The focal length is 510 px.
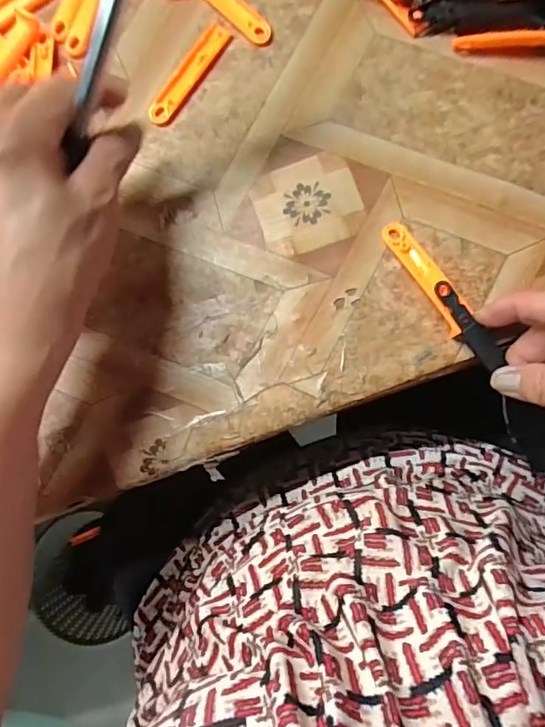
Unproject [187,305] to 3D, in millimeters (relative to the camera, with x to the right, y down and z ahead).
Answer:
(-52, -35, 312)

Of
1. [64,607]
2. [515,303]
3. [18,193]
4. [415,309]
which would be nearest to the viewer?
[18,193]

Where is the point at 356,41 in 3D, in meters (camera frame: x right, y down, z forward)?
(0.053, -0.204, 0.323)

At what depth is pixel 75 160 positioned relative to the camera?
24.3cm

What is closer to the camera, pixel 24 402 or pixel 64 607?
pixel 24 402

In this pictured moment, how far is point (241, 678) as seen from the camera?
214 mm

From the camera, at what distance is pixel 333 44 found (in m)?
0.323

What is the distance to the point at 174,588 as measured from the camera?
1.289 ft

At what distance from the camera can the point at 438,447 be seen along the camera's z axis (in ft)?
1.277

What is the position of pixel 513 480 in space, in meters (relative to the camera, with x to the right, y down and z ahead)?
(0.179, 0.087, 0.379)

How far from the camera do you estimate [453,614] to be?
0.211 meters

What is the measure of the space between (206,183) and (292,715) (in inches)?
11.04

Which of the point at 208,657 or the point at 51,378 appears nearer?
the point at 51,378

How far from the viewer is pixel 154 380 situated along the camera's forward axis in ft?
1.006

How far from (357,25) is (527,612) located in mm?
341

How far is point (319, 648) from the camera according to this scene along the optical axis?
0.208 m

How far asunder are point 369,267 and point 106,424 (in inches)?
7.23

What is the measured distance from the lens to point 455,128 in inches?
12.26

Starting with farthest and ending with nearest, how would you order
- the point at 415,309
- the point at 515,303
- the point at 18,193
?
the point at 415,309 → the point at 515,303 → the point at 18,193

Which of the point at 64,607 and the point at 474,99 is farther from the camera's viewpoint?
the point at 64,607

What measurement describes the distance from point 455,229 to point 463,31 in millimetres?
126

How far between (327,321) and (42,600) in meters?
0.856

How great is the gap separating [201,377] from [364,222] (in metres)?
0.136
